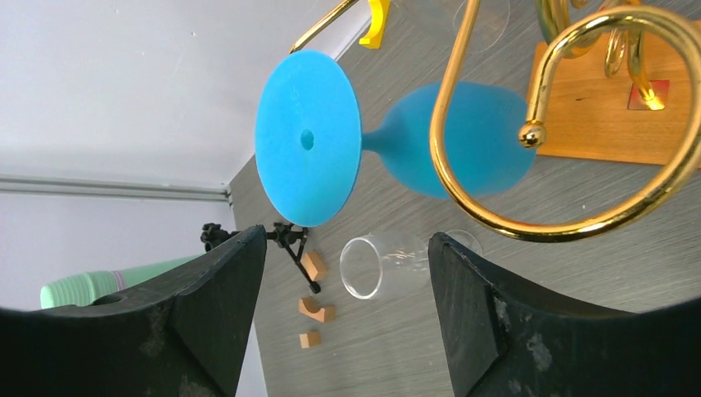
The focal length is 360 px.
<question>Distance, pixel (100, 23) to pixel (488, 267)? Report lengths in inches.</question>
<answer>Approximately 24.3 inches.</answer>
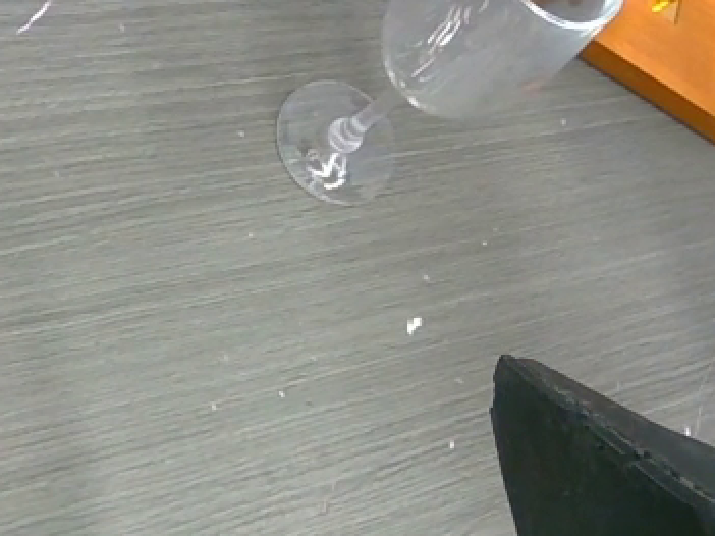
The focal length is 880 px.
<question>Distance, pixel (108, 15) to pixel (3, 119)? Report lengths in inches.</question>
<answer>Approximately 3.1 inches.</answer>
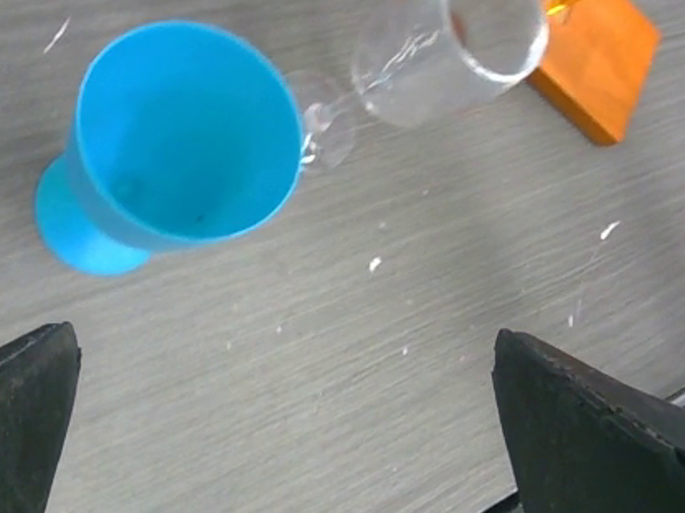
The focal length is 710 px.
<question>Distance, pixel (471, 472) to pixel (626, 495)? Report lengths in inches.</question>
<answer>Approximately 17.2 inches.</answer>
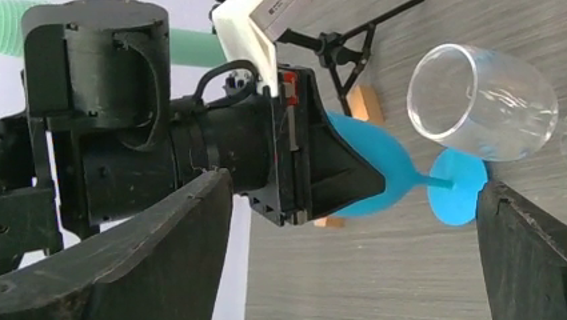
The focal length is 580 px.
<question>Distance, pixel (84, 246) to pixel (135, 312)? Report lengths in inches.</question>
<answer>Approximately 0.7 inches.</answer>
